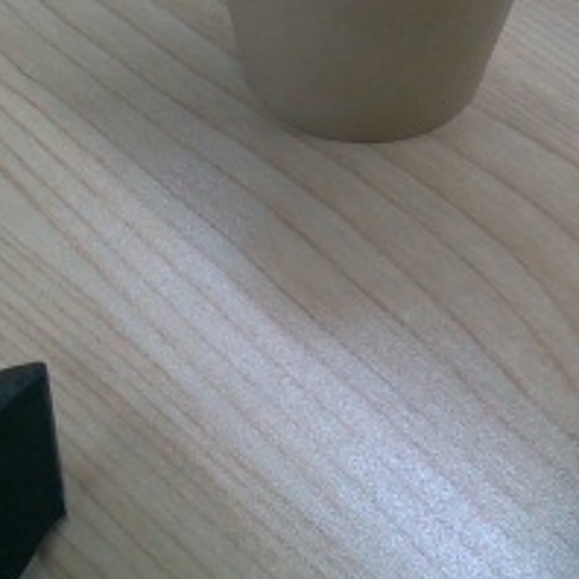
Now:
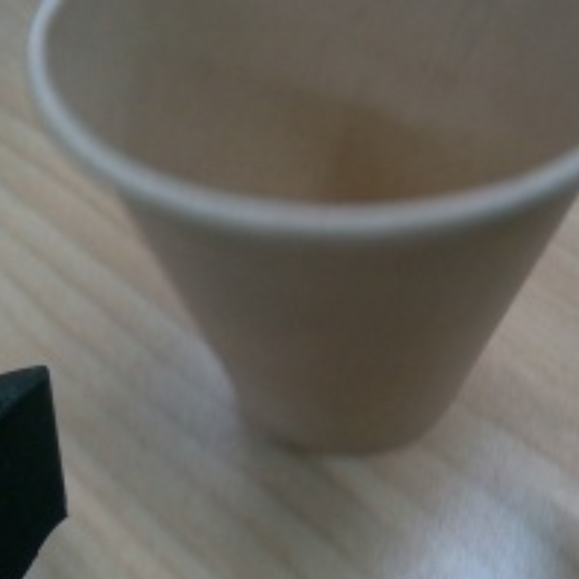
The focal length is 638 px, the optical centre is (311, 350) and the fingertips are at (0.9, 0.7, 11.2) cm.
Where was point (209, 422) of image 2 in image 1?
[217, 105]
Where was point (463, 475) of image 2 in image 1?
[475, 164]
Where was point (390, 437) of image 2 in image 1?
[401, 130]
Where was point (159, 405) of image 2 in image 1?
[163, 91]
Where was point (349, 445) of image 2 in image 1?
[359, 136]
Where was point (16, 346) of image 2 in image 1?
[19, 37]
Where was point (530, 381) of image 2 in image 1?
[547, 94]
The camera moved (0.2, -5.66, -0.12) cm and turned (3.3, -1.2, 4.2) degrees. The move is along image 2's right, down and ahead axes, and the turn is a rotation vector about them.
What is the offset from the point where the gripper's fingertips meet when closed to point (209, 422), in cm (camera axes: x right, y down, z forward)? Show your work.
Same point in image 1: (217, 105)
Lens distortion: small
With the camera's turn undone = (217, 105) rotated by (-3.3, 1.2, -4.2) degrees = (216, 154)
Shift in y = 154 − 422 = -268 px
Pixels from centre = 154 − 350 = -196 px
Depth = (focal length × move down − pixels from centre × move ahead) ÷ shift = (638 × (-5.66) − (-196) × (-0.12)) ÷ (-268) = (-3611.08 − 23.52) ÷ (-268) = -3634.6 ÷ (-268) = 13.6 cm
Right of the camera = (x − centre x) × depth ÷ focal length = (209 − 311) × 13.6 ÷ 638 = -2.2 cm
Down from the camera = (y − centre y) × depth ÷ focal length = (422 − 350) × 13.6 ÷ 638 = 1.5 cm
Offset = (right, down, depth) − fingertips = (-2.2, 1.5, 13.6) − (0.9, 0.7, 11.2) = (-3.1, 0.8, 2.4) cm
Would closing now pinch that exact spot? no
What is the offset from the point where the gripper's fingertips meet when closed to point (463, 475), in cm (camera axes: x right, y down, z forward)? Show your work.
Same point in image 1: (475, 164)
Lens distortion: small
With the camera's turn undone = (475, 164) rotated by (-3.3, 1.2, -4.2) degrees = (474, 191)
Shift in y = 191 − 475 = -284 px
Pixels from centre = 191 − 350 = -159 px
Depth = (focal length × move down − pixels from centre × move ahead) ÷ shift = (638 × (-5.66) − (-159) × (-0.12)) ÷ (-284) = (-3611.08 − 19.08) ÷ (-284) = -3630.16 ÷ (-284) = 12.8 cm
Right of the camera = (x − centre x) × depth ÷ focal length = (463 − 311) × 12.8 ÷ 638 = 3.0 cm
Down from the camera = (y − centre y) × depth ÷ focal length = (475 − 350) × 12.8 ÷ 638 = 2.5 cm
Offset = (right, down, depth) − fingertips = (3.0, 2.5, 12.8) − (0.9, 0.7, 11.2) = (2.1, 1.8, 1.6) cm
Would closing now pinch that exact spot? no
